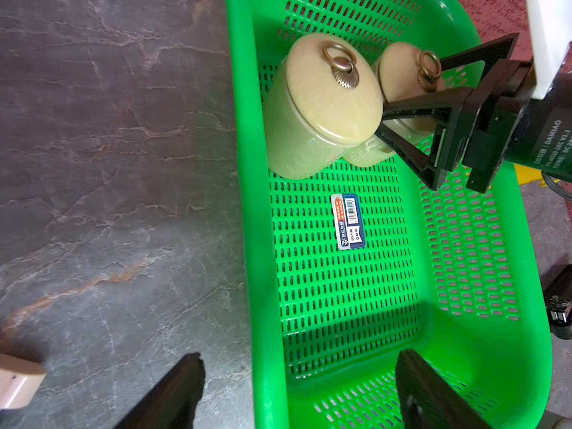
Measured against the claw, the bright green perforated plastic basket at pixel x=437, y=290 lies right.
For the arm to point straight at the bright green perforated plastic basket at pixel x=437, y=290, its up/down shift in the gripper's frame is 4.4 in down.
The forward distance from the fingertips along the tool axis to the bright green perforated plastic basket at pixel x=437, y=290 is 6.4 in.
